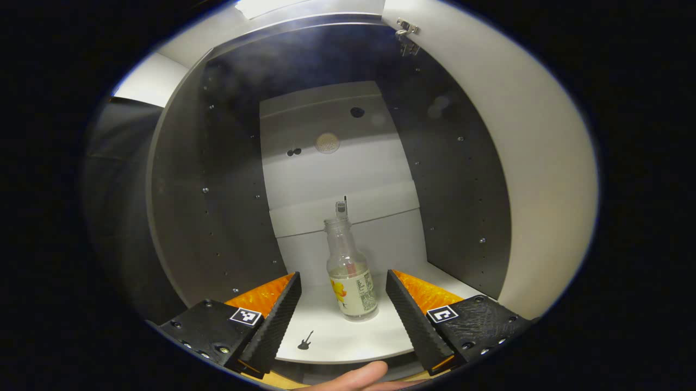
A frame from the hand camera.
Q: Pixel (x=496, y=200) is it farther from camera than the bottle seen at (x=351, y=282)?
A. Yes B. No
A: B
